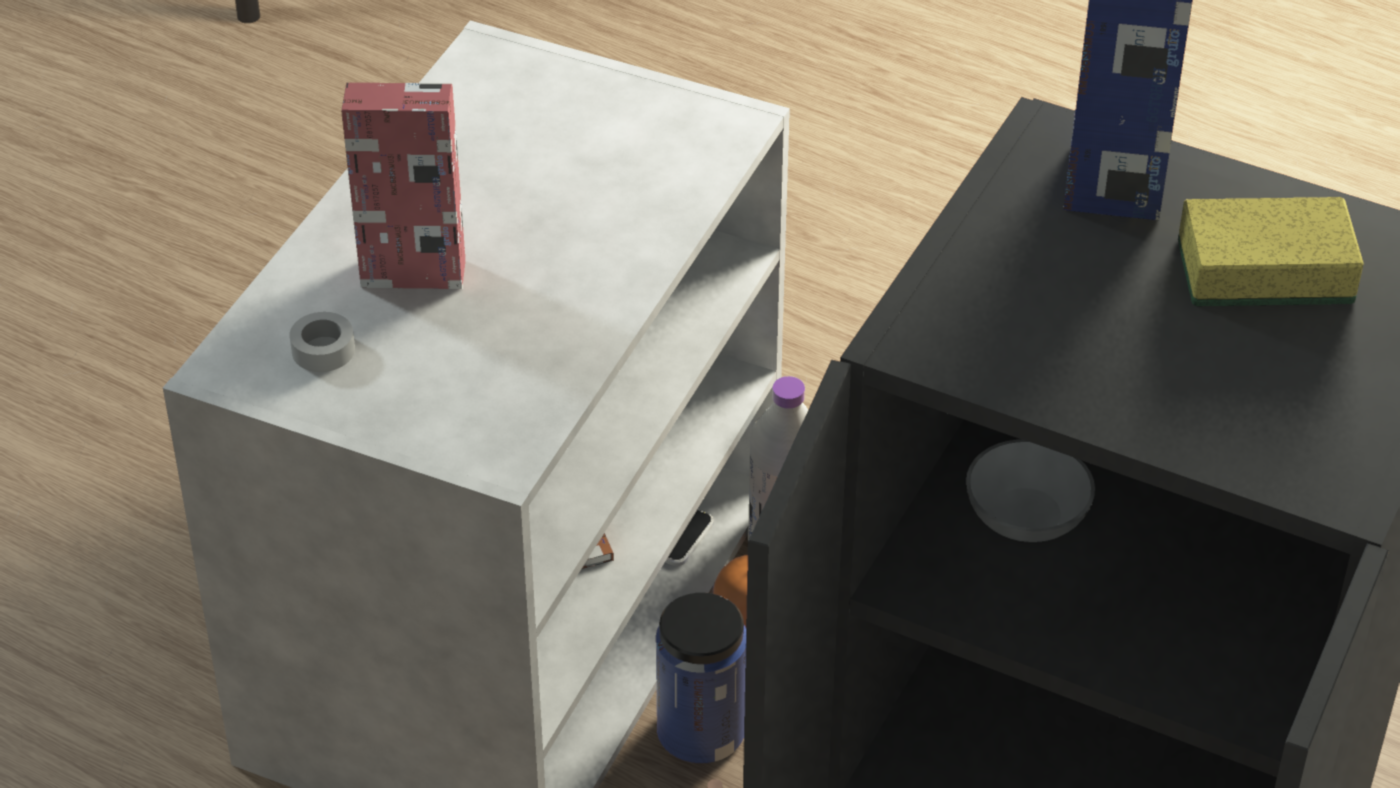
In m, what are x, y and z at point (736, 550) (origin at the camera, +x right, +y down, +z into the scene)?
(0.036, 0.153, 2.735)

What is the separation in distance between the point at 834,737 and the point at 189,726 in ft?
2.343

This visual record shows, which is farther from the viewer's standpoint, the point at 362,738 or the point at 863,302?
the point at 863,302

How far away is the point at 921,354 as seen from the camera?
1.888 meters

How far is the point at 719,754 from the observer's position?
2541mm

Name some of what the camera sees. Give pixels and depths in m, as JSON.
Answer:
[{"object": "jar", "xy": [700, 677], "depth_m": 2.460}]

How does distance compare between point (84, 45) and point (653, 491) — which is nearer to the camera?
point (653, 491)

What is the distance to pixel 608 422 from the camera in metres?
2.411

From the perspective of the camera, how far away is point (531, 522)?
2.326 meters

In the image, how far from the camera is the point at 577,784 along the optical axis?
8.262 feet

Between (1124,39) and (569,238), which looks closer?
(1124,39)

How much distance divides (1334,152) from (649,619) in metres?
1.052

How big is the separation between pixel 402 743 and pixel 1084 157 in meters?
0.833

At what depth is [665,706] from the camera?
2512 millimetres

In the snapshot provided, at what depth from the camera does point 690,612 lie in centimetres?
247.9

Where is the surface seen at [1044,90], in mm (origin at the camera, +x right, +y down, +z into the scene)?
(402, -354, 3265)

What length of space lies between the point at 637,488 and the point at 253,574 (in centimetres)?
39.8

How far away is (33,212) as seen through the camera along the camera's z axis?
3104mm
